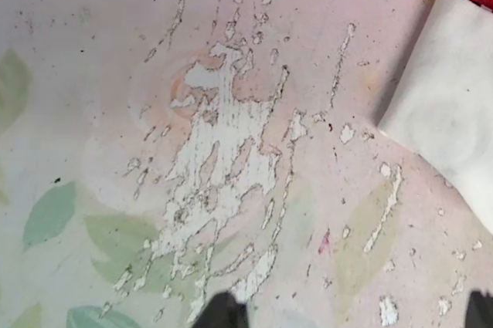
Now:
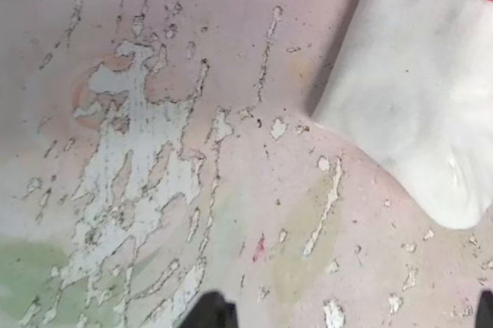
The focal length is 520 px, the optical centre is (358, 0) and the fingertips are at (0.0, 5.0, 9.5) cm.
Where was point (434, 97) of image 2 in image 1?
[491, 115]
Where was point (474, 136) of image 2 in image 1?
out of view
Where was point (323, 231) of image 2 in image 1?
[382, 232]
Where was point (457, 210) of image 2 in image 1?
out of view
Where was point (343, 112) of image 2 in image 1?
[408, 123]
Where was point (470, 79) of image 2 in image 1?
out of view
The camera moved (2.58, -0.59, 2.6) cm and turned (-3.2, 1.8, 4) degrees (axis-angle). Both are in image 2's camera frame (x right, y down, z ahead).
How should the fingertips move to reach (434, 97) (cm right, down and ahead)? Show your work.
Match in image 1: (491, 115)
Lens distortion: small
With the camera's turn undone = (491, 115) rotated by (3.2, -1.8, -4) degrees = (479, 75)
Disparity in x = 479 - 434 = 45 px
Pixels from centre = 479 - 358 = 121 px
Depth = (focal length * move right - pixels from centre * move ahead) / disparity = (520 * 2.58 - 121 * 2.6) / 45 = (1341.6 - 314.6) / 45 = 1027 / 45 = 22.8 cm
Right of the camera: about 3.3 cm
Down from the camera: about 4.0 cm
Offset = (right, down, depth) - fingertips = (3.3, 4.0, 22.8) - (0.0, 5.0, 9.5) = (3.3, -1.0, 13.3) cm
Between the fingers? no
